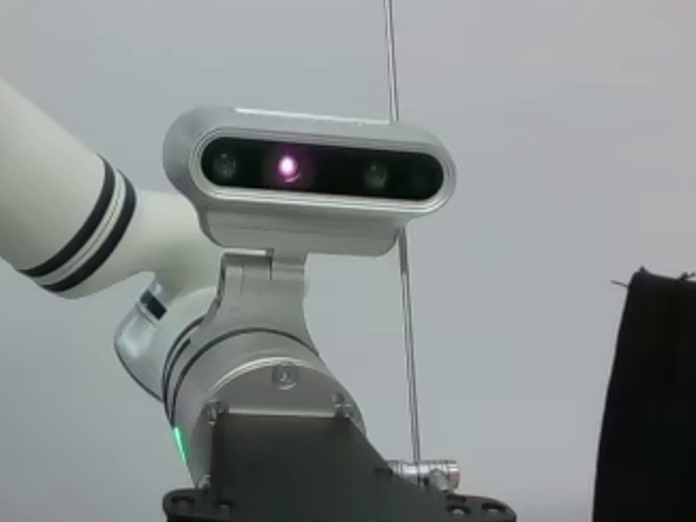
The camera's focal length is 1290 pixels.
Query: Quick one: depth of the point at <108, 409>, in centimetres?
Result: 83.5
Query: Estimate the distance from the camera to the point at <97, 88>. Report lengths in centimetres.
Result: 81.8
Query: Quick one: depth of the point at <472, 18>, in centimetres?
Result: 83.1
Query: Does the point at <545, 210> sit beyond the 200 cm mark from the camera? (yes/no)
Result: No
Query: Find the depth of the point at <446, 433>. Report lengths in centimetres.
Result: 85.2
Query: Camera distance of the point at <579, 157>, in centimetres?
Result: 84.4
